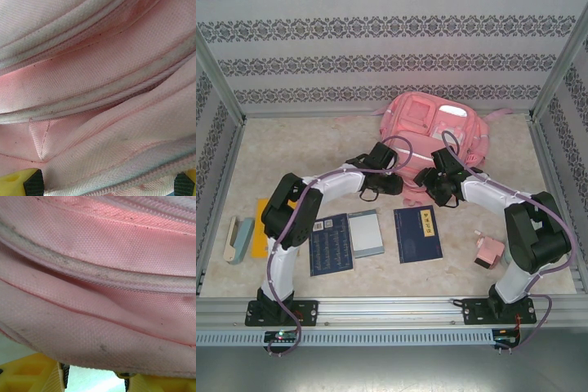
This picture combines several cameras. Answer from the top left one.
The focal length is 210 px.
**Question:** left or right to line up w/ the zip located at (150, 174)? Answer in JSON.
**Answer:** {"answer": "right"}

